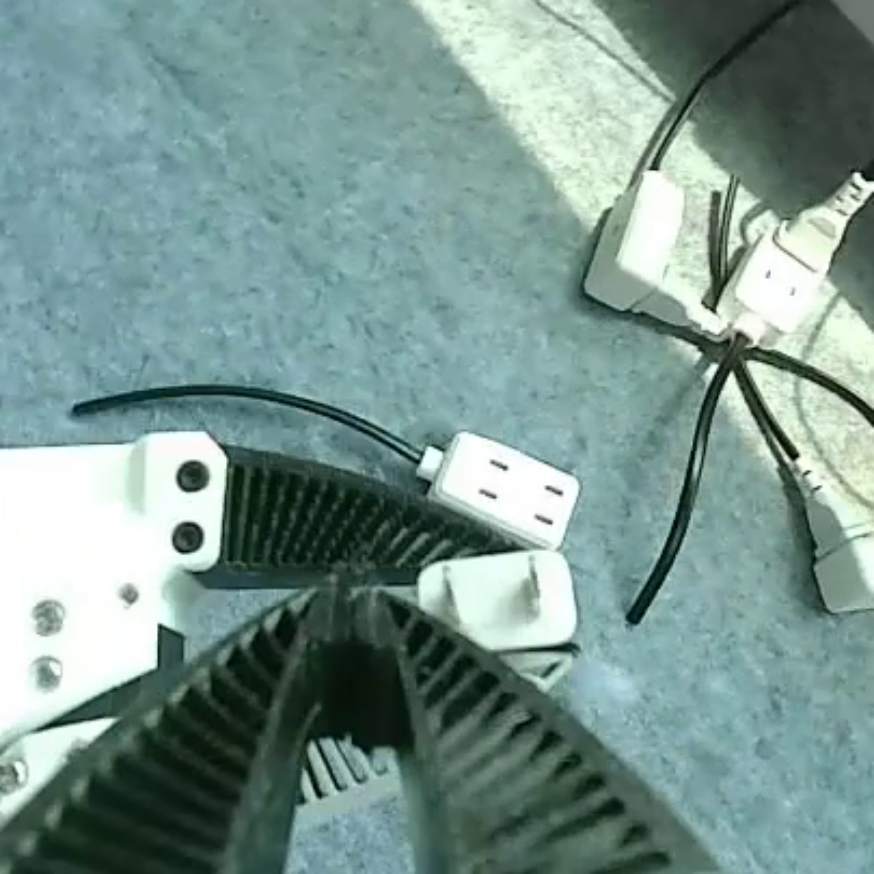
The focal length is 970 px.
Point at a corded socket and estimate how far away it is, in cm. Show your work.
Position in the image: (508, 486)
Edges: (437, 458), (569, 518)
Apparent size = sqrt((569 - 437)^2 + (518 - 458)^2) = 145 px
True size: about 5.0 cm
Distance from the camera = focal length * true size / apparent size = 970 * 5.0 / 145 = 33.4 cm
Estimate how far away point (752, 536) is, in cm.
37.9
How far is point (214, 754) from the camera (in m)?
0.10
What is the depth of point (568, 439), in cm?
37.5
